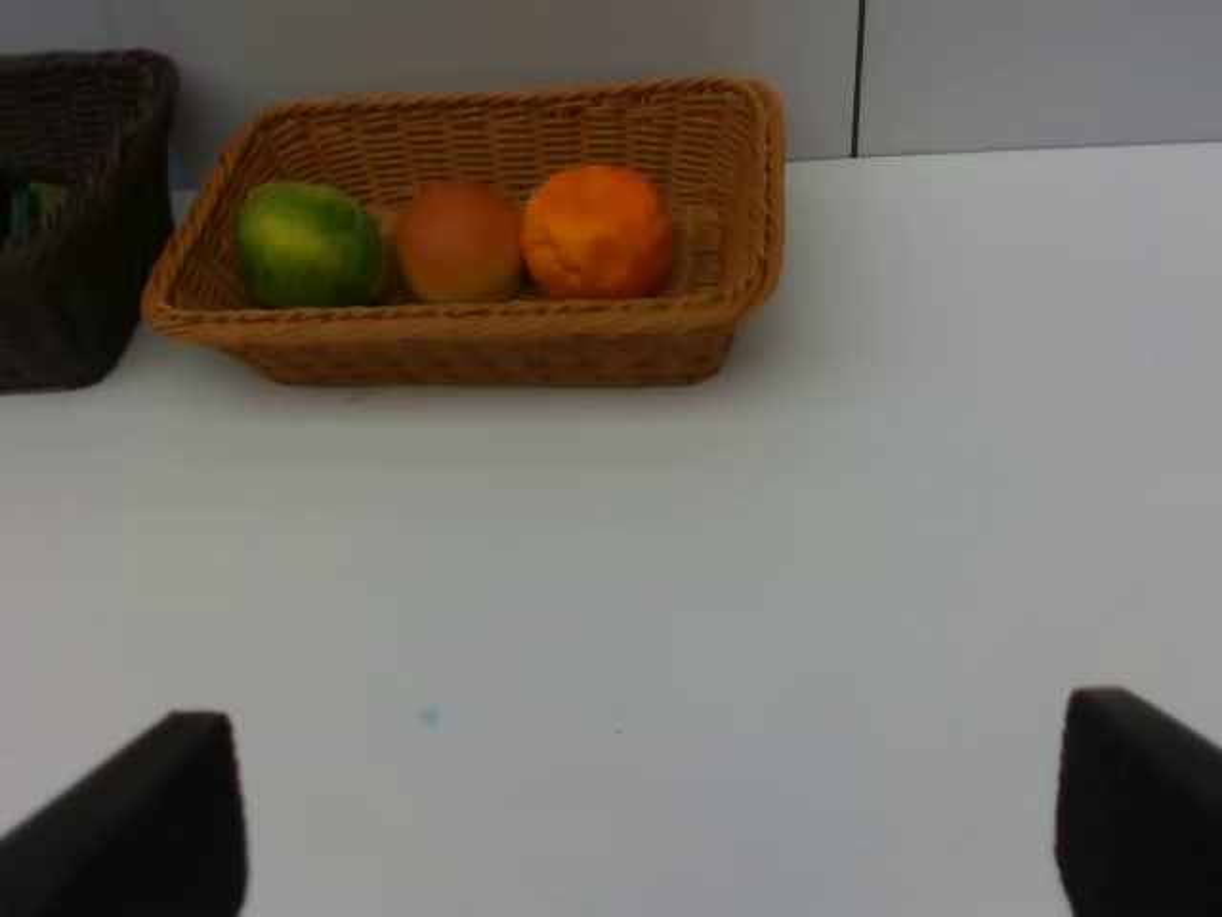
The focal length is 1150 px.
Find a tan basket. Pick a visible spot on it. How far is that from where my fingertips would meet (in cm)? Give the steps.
Where the fingertips would meet: pixel (652, 762), depth ≈ 12.0 cm
Tan basket: pixel (480, 344), depth ≈ 52.0 cm
Forward = object depth − fingertip depth = 52.0 − 12.0 = 40.0 cm
Right of the fingertips ≈ -6.2 cm
Down from the fingertips ≈ -8.6 cm
Distance = √(forward² + right² + down²) = √(40.0² + (-6.2)² + (-8.6)²) = 41.4 cm
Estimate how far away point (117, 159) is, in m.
0.573
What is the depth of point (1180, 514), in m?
0.470
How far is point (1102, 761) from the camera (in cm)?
10.9
